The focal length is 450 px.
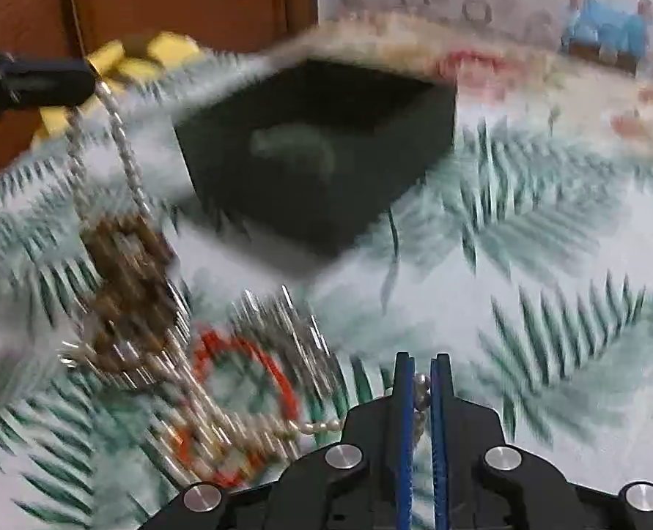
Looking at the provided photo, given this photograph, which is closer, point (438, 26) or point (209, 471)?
point (209, 471)

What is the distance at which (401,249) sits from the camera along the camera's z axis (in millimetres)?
238

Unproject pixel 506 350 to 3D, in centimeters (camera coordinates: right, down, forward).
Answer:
(7.8, 3.8, 18.5)

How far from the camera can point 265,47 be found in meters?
1.324

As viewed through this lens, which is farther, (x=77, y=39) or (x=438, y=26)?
(x=438, y=26)

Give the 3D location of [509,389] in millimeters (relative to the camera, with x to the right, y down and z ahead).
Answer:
(74, 52, 171)

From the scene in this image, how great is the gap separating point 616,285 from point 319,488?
0.655ft

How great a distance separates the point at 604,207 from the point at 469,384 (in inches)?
6.16

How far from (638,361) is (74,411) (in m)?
0.268

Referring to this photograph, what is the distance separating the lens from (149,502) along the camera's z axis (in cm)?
15.6

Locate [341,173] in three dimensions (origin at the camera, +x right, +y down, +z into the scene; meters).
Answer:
(0.006, -0.041, 0.200)

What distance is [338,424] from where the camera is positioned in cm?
17.3

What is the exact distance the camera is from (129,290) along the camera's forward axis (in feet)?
0.637

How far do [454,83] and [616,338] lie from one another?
0.572ft

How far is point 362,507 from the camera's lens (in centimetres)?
7.0

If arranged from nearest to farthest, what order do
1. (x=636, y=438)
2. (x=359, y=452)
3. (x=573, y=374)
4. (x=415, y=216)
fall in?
1. (x=359, y=452)
2. (x=636, y=438)
3. (x=573, y=374)
4. (x=415, y=216)

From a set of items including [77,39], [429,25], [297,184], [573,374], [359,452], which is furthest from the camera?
[429,25]

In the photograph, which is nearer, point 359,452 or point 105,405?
point 359,452

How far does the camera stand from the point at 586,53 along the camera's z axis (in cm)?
145.2

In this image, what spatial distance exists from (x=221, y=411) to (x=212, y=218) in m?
0.133

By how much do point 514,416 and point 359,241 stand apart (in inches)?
4.86

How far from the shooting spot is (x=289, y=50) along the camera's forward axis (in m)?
1.192

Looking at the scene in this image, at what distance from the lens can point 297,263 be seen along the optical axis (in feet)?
0.784
